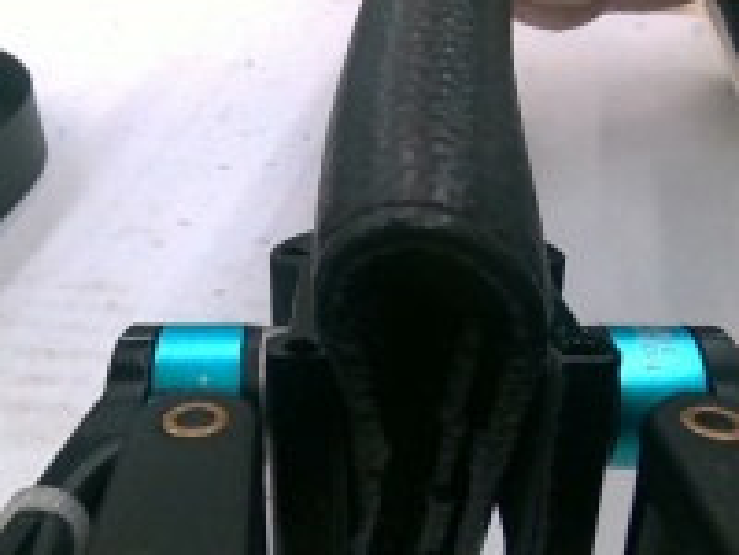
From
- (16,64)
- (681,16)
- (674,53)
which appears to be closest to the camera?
(16,64)

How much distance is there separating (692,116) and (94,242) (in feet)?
0.888

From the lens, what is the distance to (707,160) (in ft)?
1.126

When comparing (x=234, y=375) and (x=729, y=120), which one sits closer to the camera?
(x=234, y=375)

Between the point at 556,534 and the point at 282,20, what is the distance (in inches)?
16.63

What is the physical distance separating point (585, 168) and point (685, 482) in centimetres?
28.2

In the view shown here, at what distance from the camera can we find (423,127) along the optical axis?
7.5 cm

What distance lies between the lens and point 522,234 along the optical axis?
0.236 feet

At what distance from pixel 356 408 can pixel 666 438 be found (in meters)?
0.029

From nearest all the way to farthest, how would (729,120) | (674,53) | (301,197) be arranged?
(301,197) < (729,120) < (674,53)

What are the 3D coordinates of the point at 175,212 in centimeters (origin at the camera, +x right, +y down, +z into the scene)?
(-7.5, -2.5, 30.7)

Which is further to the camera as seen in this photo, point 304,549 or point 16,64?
point 16,64

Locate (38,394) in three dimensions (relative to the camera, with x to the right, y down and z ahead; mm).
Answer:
(-97, 34, 230)

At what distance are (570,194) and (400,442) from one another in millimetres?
257

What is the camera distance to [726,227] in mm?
304

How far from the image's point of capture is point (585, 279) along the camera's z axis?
278mm

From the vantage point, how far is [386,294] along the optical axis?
72 millimetres

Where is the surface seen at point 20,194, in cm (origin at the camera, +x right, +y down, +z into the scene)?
(-13.6, -3.2, 30.8)

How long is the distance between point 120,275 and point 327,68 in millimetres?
186

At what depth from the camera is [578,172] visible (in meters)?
0.334

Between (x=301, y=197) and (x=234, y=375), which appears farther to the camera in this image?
(x=301, y=197)

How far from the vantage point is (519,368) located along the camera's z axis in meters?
0.074

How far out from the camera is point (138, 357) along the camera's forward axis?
0.291 ft
